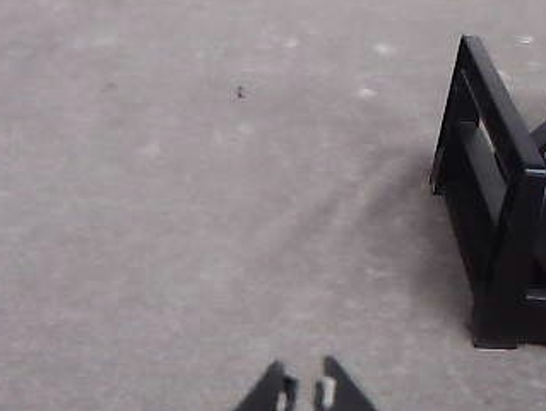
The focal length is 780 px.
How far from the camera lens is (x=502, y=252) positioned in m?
0.276

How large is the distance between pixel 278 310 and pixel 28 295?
97 mm

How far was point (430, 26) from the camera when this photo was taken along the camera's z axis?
58.8 cm

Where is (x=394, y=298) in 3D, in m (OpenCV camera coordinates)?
(0.050, 0.038, 0.317)

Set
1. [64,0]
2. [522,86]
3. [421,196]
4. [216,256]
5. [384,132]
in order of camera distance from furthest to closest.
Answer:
[64,0]
[522,86]
[384,132]
[421,196]
[216,256]

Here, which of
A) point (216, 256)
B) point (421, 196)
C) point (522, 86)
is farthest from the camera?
point (522, 86)

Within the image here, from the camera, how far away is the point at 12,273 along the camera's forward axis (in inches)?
12.48

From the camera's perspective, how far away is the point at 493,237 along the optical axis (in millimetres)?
285

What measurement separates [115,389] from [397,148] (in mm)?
220

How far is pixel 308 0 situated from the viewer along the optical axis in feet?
2.032

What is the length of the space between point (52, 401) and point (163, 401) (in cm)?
3.6

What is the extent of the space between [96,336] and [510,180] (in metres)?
0.160

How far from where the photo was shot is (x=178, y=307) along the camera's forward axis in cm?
30.5

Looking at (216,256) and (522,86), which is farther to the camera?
(522,86)

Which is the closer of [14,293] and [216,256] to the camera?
[14,293]

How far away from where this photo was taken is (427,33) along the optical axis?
22.68 inches

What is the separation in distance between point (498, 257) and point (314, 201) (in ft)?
0.384

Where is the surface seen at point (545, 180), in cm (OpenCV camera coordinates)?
(9.1, -0.8, 25.6)

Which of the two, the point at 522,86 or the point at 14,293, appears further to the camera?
the point at 522,86

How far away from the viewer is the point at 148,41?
1.722 feet

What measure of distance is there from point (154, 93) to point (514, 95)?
0.744 feet

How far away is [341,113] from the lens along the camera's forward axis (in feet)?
1.494

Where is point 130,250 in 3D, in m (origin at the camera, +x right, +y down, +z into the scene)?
(-0.060, 0.019, 0.333)
